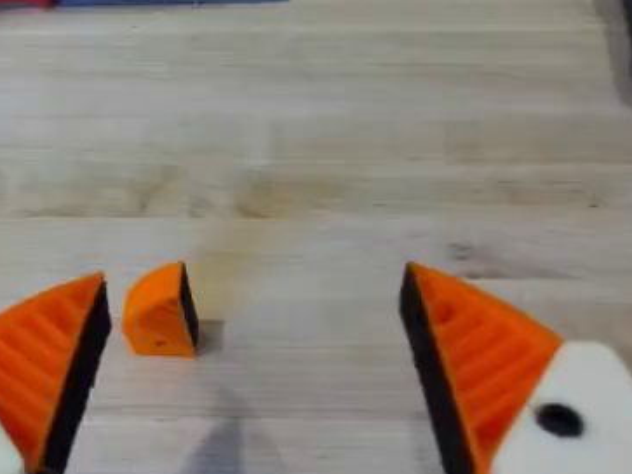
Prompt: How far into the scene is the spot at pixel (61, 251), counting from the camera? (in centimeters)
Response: About 41 cm from the camera.

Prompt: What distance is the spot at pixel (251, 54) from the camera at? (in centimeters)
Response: About 52 cm.

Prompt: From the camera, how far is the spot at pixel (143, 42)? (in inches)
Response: Its depth is about 20 in.

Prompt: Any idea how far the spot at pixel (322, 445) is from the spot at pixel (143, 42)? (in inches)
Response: My estimate is 14 in.

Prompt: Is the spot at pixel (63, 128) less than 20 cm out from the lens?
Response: no

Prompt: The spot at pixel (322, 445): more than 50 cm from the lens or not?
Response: no

